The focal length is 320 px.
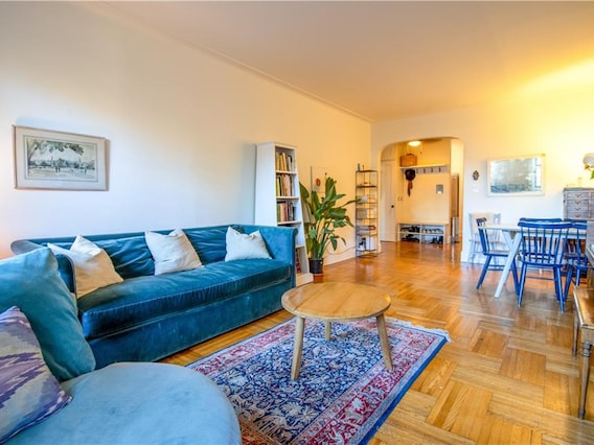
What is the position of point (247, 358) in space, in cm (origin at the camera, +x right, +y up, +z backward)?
(-33, -93, -222)

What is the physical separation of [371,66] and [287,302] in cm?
301

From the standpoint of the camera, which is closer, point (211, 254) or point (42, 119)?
point (42, 119)

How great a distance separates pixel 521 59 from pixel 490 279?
2.68 metres

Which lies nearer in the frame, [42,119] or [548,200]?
[42,119]

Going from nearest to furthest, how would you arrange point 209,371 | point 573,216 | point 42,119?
point 209,371 → point 42,119 → point 573,216

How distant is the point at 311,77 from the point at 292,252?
2.33 metres

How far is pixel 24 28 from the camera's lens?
7.86 ft

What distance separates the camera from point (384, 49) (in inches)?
130

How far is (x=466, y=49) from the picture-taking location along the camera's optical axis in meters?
3.28

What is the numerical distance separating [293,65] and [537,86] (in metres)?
3.38

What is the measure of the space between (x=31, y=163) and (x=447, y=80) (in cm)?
447

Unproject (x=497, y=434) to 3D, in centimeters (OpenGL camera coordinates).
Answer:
(92, -97, -146)

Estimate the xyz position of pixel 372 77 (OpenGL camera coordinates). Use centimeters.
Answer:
(97, 184, -407)

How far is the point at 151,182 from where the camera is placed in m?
3.12

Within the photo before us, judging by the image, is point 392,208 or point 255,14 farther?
point 392,208

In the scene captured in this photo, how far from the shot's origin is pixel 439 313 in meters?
2.99

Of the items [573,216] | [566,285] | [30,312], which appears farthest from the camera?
[573,216]

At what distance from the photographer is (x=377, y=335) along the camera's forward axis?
8.28 ft

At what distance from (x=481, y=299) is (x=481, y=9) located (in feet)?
8.90

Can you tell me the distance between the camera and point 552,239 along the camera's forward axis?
122 inches

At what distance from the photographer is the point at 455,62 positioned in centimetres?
359

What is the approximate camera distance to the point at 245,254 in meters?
3.26
